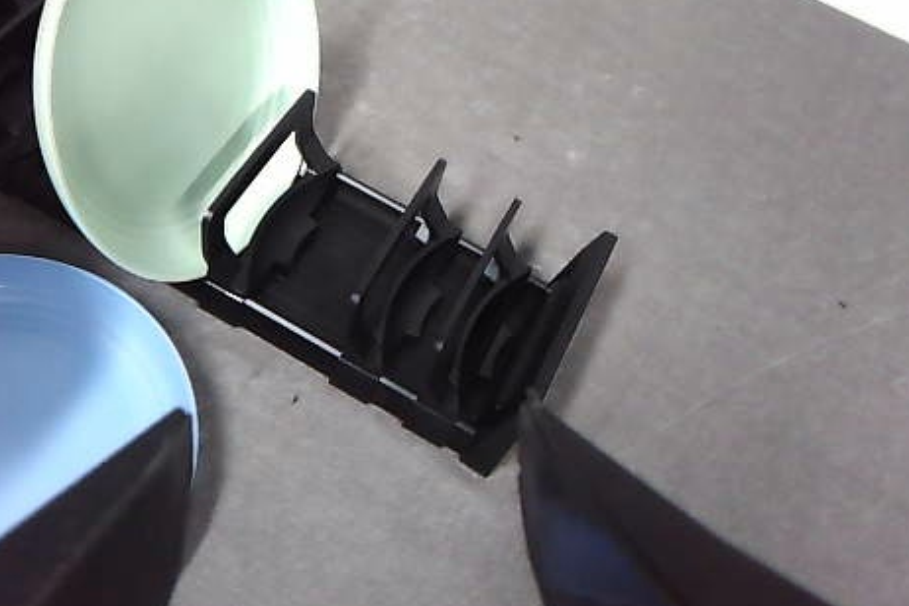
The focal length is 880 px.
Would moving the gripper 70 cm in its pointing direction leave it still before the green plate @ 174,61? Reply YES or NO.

NO

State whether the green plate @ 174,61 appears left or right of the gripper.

Left.

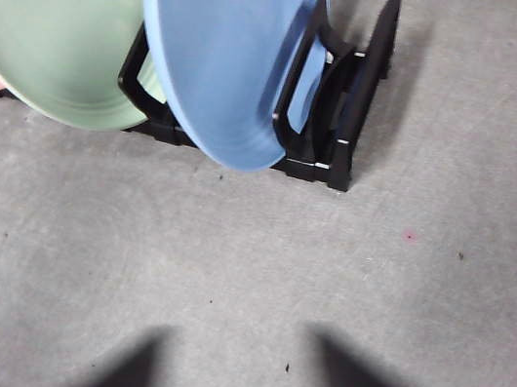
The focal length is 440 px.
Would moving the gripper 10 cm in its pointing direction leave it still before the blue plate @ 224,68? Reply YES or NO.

YES

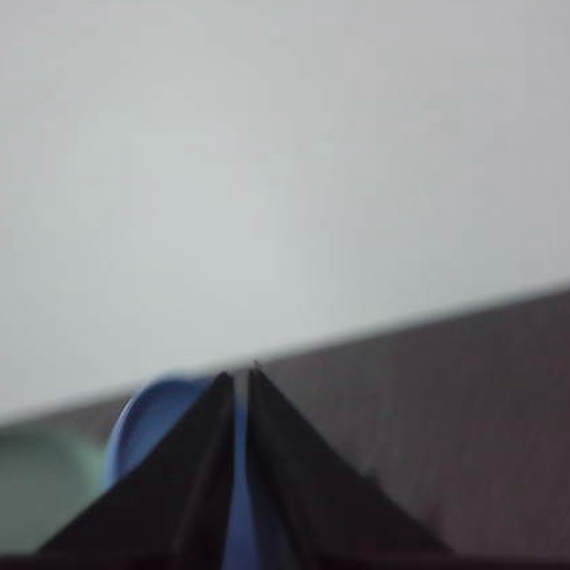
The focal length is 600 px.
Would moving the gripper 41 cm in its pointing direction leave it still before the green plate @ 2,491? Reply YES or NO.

NO

